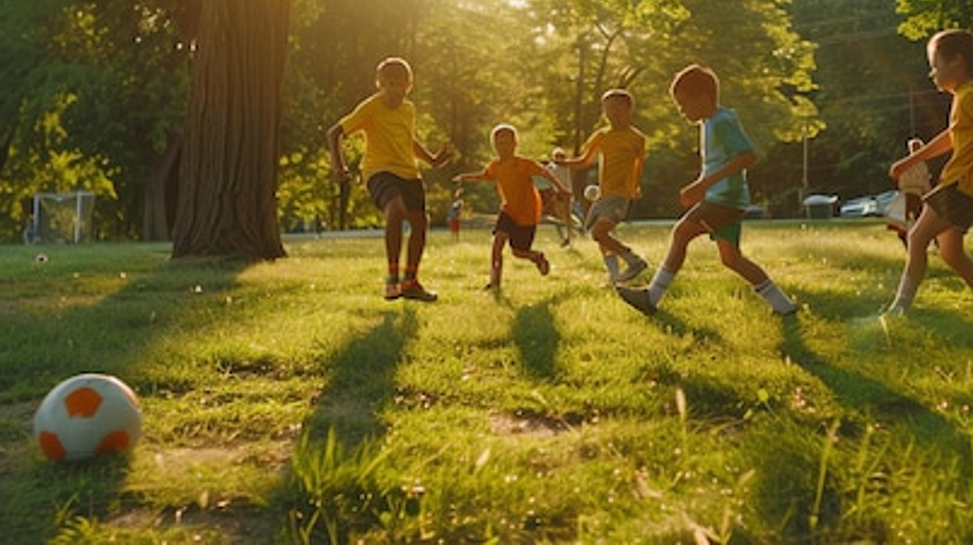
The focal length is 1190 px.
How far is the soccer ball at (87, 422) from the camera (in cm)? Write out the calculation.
Edges: (33, 417), (143, 417)
Actual size ≈ 37.0 cm
Size in pixels = 143 − 33 = 110 px
Distance from the camera = focal length × actual size ÷ size in pixels = 1190 × 37.0 ÷ 110 = 400.3 cm
